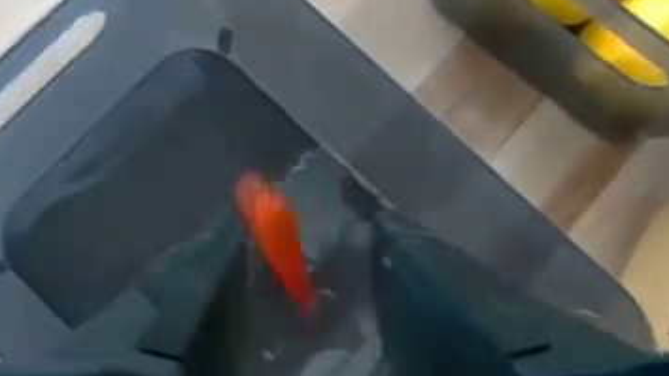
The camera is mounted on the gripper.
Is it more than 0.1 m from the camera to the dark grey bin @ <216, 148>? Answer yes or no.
Yes
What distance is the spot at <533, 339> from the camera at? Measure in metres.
0.067 m
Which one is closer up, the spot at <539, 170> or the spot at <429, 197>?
The spot at <429, 197>
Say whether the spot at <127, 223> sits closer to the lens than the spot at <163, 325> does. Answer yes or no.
No
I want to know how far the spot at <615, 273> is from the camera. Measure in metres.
0.273 m
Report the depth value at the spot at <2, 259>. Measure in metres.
0.225 m
